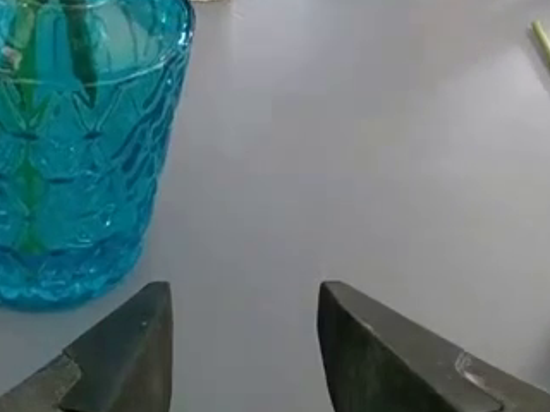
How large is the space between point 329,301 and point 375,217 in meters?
0.127

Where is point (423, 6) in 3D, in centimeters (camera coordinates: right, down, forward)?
(9.0, -12.4, 36.1)

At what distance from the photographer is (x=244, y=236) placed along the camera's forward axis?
196 millimetres

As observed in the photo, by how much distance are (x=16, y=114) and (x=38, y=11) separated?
0.065 ft

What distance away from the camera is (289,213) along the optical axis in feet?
0.690

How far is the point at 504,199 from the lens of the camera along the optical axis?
25.7 cm

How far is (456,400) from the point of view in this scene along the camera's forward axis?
65mm

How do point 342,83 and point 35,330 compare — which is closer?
point 35,330

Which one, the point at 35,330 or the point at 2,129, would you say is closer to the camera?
the point at 2,129

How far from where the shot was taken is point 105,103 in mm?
107

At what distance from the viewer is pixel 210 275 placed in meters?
0.180

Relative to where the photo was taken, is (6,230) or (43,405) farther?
(6,230)

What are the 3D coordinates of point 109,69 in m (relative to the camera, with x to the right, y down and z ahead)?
(-0.032, -0.026, 0.104)

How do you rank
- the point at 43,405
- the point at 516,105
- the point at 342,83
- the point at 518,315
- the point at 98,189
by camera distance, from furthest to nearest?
the point at 516,105 → the point at 342,83 → the point at 518,315 → the point at 98,189 → the point at 43,405

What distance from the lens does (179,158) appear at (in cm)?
21.1

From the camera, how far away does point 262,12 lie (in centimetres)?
29.9

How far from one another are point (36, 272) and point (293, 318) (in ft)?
0.268

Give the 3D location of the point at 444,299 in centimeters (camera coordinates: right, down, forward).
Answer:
(5.9, 3.3, 20.7)

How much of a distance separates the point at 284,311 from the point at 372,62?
16.7 cm

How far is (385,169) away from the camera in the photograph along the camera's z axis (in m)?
0.246

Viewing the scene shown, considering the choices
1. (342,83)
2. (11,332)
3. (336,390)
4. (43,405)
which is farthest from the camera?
(342,83)

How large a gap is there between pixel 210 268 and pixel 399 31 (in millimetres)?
211

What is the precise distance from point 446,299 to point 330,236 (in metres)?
0.046
